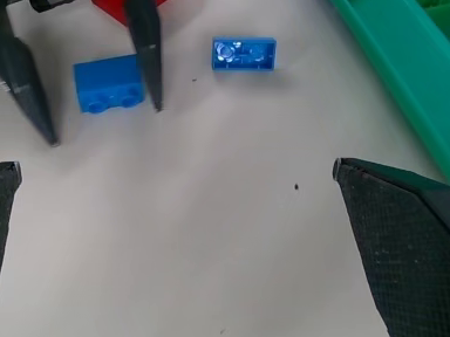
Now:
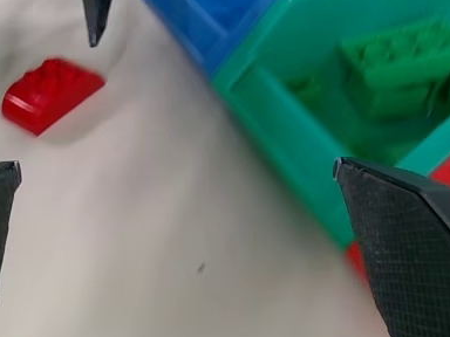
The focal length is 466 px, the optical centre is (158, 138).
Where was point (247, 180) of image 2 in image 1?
[351, 102]
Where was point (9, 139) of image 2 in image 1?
[96, 30]
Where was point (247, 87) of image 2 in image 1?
out of view
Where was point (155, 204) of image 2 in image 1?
[248, 117]
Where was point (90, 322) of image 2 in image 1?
[177, 230]
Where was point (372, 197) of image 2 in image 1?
on the gripper
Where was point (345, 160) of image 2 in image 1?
on the gripper
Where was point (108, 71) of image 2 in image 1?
out of view
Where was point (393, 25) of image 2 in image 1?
out of view
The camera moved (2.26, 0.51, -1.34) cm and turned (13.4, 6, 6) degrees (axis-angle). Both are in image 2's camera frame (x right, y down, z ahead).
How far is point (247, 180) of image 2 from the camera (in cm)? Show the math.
In image 1: (351, 102)
Lens distortion: small
Without the rotation = (351, 102) rotated by (-13.4, -6, -6) degrees = (298, 194)
Disparity in x = 298 - 247 = 51 px
Pixels from centre = 298 - 158 = 140 px
Depth = (focal length · move right - pixels from centre · move ahead) / disparity = (466 · 2.26 - 140 · (-1.34)) / 51 = (1053.16 - (-187.6)) / 51 = 1240.76 / 51 = 24.3 cm
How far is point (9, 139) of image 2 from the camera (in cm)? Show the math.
In image 1: (96, 30)
Lens distortion: small
Without the rotation = (96, 30) rotated by (-13.4, -6, -6) degrees = (42, 149)
Disparity in x = 42 - 9 = 33 px
Pixels from centre = 42 - 158 = -116 px
Depth = (focal length · move right - pixels from centre · move ahead) / disparity = (466 · 2.26 - (-116) · (-1.34)) / 33 = (1053.16 - 155.44) / 33 = 897.72 / 33 = 27.2 cm
